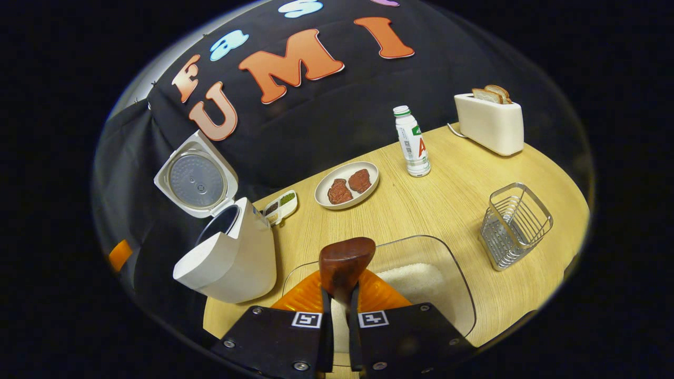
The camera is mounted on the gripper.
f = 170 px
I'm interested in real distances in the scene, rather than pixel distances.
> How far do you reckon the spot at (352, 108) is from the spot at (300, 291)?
about 0.681 m
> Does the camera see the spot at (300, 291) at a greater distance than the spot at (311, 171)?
no
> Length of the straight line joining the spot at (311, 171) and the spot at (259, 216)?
about 0.442 m
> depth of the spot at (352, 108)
about 0.592 m
